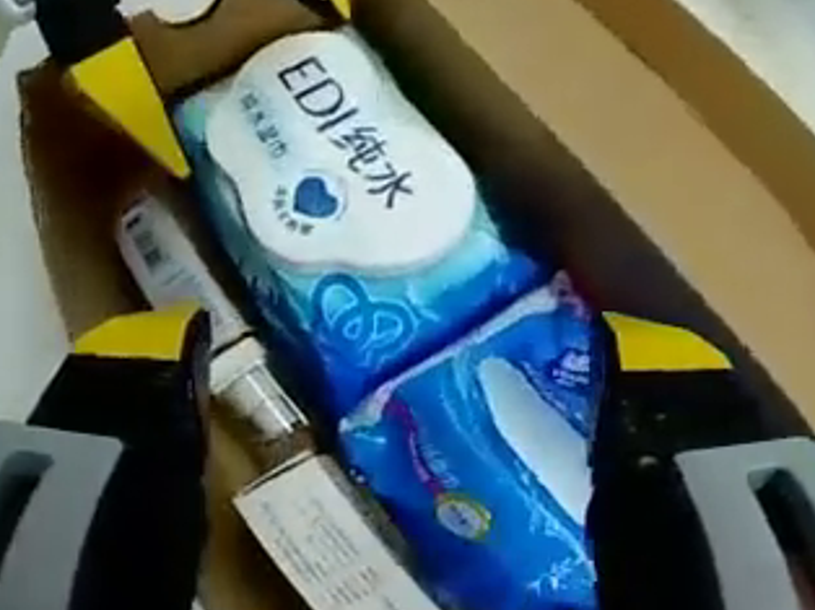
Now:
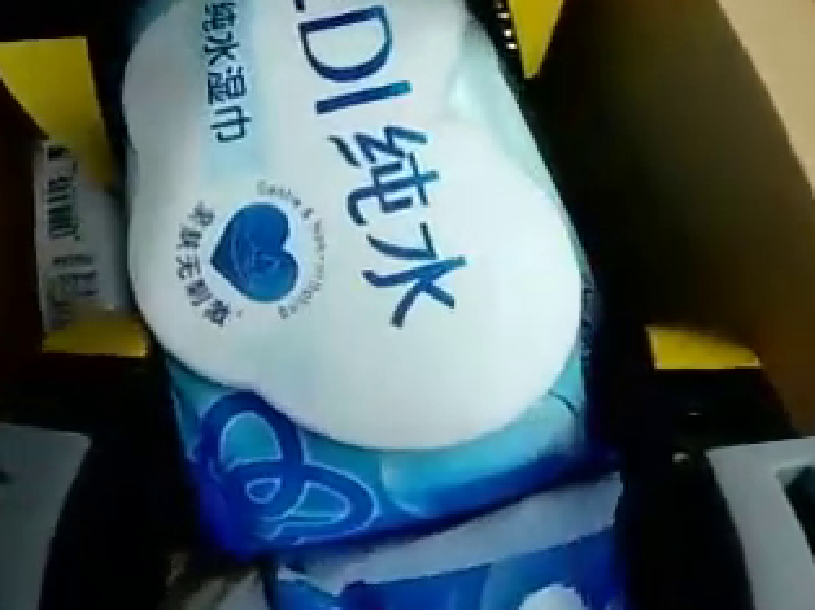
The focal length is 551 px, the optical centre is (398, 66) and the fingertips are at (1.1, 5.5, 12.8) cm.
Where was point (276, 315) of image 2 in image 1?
[334, 221]
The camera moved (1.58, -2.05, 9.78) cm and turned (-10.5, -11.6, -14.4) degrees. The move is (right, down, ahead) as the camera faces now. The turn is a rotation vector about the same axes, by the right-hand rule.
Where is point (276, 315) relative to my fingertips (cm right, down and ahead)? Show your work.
Match in image 1: (334, 221)
Lens distortion: large, but it mostly cancels out here
Corrected for the turn = (334, 221) rotated by (10.5, 11.6, 14.4) degrees = (423, 110)
Disparity in y = 110 - 315 = -205 px
Pixels from centre = 110 - 66 = 44 px
Depth = (focal length · move down - pixels from centre · move ahead) / disparity = (551 · (-2.05) - 44 · 9.78) / (-205) = (-1129.55 - 430.32) / (-205) = -1559.87 / (-205) = 7.6 cm
Right of the camera ≈ -1.9 cm
Down from the camera ≈ 3.8 cm
Offset = (right, down, depth) - fingertips = (-1.9, 3.8, 7.6) - (1.1, 5.5, 12.8) = (-3.0, -1.7, -5.2) cm
Would closing now pinch that exact spot? no
